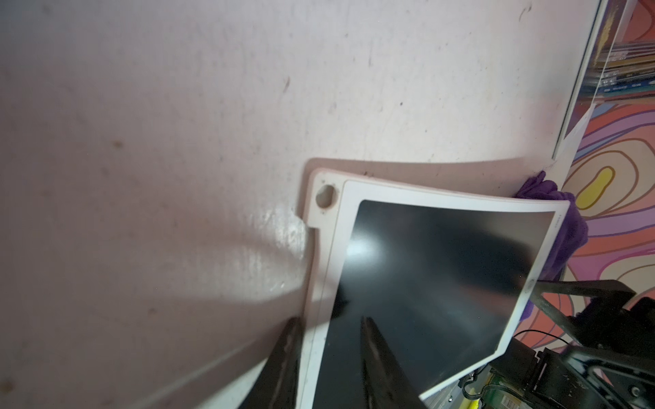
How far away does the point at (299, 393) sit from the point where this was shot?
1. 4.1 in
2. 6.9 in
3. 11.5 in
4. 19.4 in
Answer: 1
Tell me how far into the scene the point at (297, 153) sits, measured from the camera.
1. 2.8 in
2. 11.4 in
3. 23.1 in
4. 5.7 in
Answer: 1
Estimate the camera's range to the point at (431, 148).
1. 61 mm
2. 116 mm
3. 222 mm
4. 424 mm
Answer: 2
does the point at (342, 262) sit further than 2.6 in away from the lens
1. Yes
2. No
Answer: 1
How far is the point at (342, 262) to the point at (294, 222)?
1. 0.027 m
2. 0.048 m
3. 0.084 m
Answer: 1
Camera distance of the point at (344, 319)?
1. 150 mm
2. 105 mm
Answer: 2
